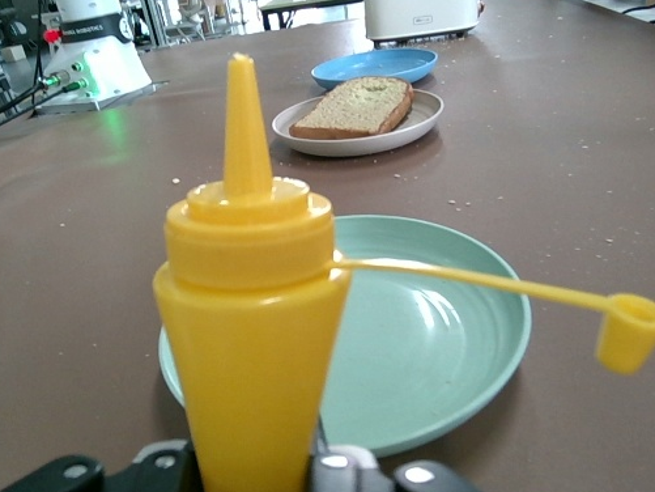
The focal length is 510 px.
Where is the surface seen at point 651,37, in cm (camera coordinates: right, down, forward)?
(51.8, -33.4, 82.5)

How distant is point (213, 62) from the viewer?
1.18m

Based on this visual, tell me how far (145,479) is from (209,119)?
692mm

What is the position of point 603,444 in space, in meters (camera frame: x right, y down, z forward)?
(0.116, 0.084, 0.218)

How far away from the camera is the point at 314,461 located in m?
0.12

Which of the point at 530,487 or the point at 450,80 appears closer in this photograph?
the point at 530,487

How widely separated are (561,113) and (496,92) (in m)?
0.12

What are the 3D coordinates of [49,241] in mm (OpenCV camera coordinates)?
(-260, -4, 457)

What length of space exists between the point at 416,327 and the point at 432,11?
0.92 metres

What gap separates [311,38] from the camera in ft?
4.24

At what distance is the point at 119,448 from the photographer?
244mm

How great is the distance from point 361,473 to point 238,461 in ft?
0.11

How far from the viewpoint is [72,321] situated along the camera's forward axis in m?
0.34

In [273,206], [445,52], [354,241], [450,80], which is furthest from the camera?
[445,52]

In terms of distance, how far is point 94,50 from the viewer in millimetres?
901

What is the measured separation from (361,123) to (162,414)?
39.4 cm

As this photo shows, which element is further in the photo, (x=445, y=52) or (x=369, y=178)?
(x=445, y=52)

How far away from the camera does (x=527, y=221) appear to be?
0.38 metres

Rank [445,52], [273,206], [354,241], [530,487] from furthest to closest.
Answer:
[445,52] → [354,241] → [530,487] → [273,206]

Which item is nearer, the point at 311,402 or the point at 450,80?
the point at 311,402

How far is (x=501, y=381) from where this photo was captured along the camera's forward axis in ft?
0.72

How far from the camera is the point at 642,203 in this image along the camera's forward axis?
1.263 feet

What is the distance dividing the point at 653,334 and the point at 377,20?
3.557 feet
